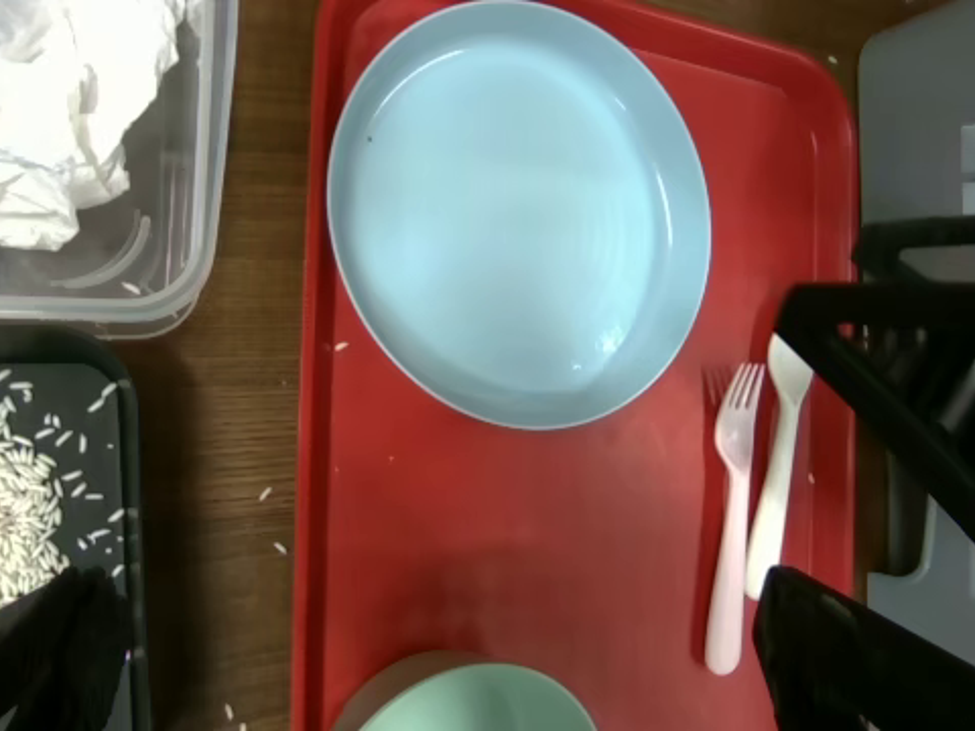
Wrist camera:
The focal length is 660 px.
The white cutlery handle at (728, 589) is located 288mm from the end effector's fingertips.
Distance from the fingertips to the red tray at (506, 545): 209mm.
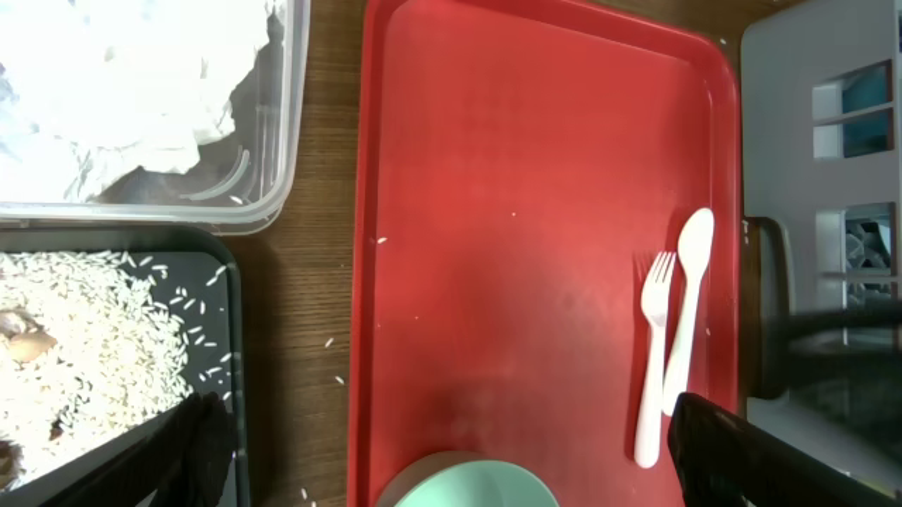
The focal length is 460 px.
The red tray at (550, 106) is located 268mm from the end effector's fingertips.
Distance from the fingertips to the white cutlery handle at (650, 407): 287mm.
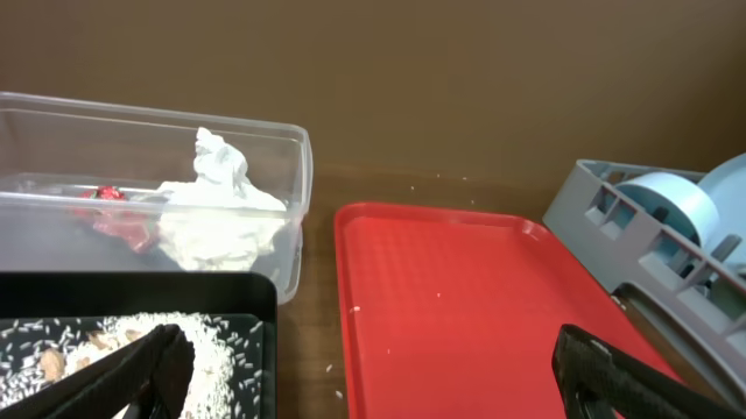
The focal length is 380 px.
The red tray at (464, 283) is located 336mm from the end effector's fingertips.
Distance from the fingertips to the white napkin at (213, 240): 244mm.
